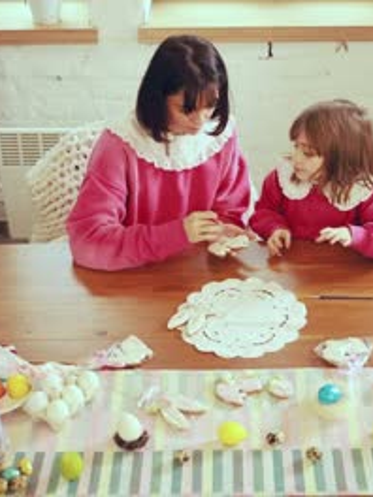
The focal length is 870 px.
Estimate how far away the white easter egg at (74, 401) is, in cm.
133.6
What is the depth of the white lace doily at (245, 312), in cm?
154.2
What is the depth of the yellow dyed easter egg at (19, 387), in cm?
134.9
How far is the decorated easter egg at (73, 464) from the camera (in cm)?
122.9
